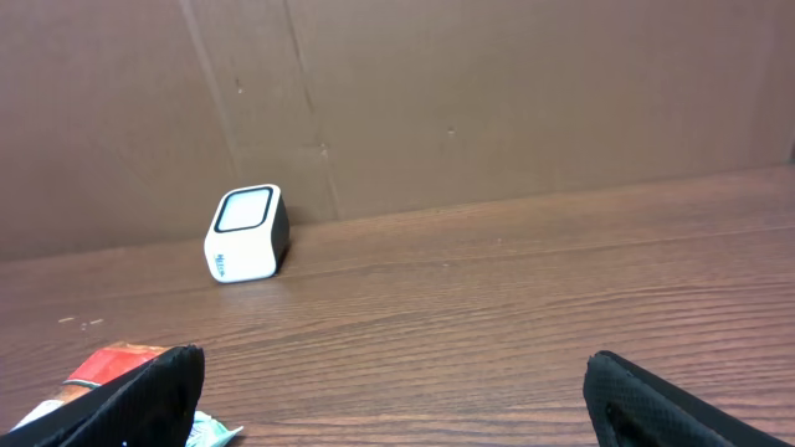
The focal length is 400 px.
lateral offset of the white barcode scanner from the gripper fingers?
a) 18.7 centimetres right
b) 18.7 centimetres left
b
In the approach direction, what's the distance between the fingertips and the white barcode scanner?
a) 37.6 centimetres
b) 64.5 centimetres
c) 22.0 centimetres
a
